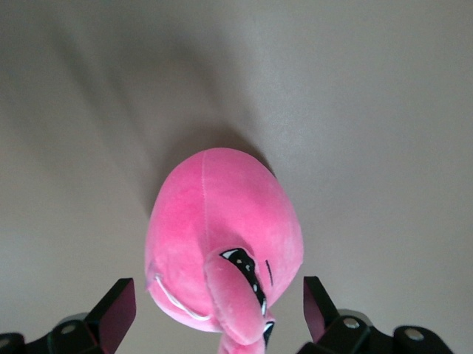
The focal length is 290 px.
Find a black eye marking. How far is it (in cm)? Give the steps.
Position in the image: (237, 256)
Edges: (230, 249), (266, 298)
Apparent size = sqrt((266 - 230)**2 + (298 - 249)**2) = 61 px
True size ~ 4.5 cm
Distance from the camera = focal length * true size / apparent size = 290 * 4.5 / 61 = 21.4 cm
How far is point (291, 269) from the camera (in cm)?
28.3
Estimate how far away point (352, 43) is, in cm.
28.8
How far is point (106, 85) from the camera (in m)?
0.30
